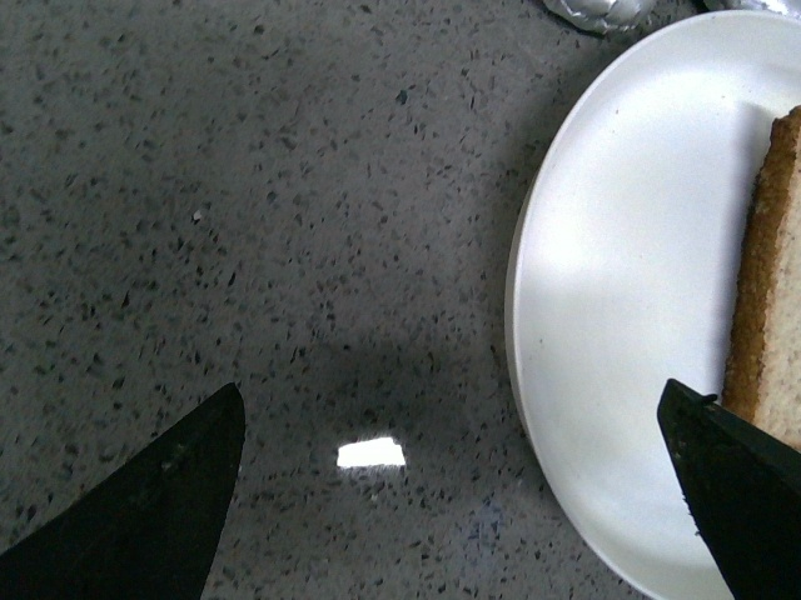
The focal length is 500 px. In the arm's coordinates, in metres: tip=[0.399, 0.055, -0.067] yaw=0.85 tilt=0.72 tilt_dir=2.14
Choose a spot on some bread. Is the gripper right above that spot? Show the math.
Bread: pixel (764, 365)
Going straight down, the gripper lands at: (404, 395)
Error right in the image ≈ 0.113 m
Error up in the image ≈ 0.012 m
Image right, in the arm's axes = (cos(yaw), sin(yaw)) = (cos(0.85), sin(0.85)) = (0.660, 0.751)
Image up, in the arm's axes = (-sin(yaw), cos(yaw)) = (-0.751, 0.660)
Move = error right × image right + error up × image up = 0.113 × (0.660, 0.751) + 0.012 × (-0.751, 0.660) = (0.066, 0.093) m
New position = tip + move = (0.399, 0.055) + (0.066, 0.093) = (0.465, 0.148) m
Length of the move = √(0.066² + 0.093²) = 0.114 m
Lined up (within 0.02 m)? 0.114 ≥ 0.02, so no
